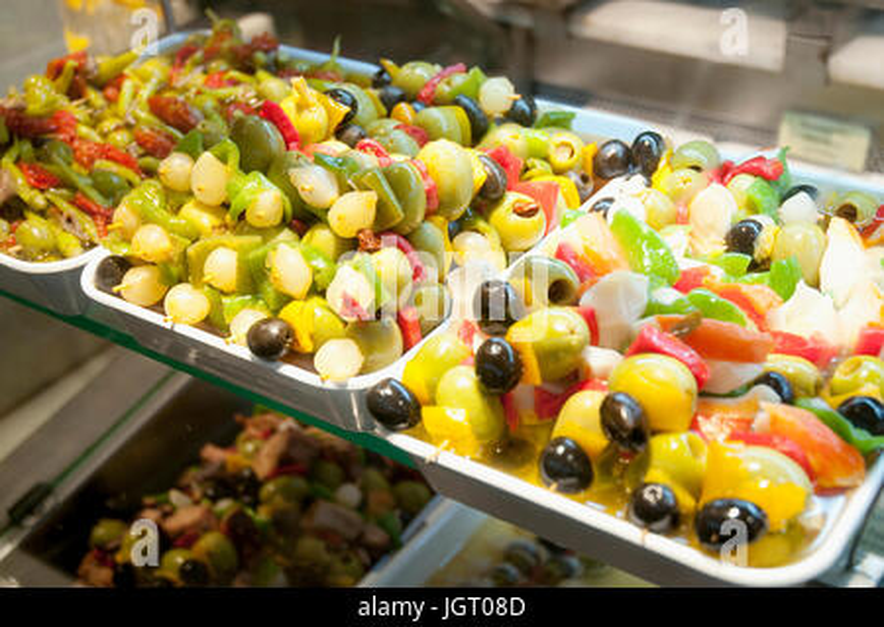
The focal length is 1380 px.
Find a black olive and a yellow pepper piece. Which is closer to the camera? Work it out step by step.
Black olive: at (725, 513), depth ~ 41.9 cm
Yellow pepper piece: at (307, 113), depth ~ 57.7 cm
Depths: 41.9 < 57.7
Closer to the camera: black olive
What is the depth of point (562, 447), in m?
0.448
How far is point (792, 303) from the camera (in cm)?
49.9
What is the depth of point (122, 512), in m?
0.764
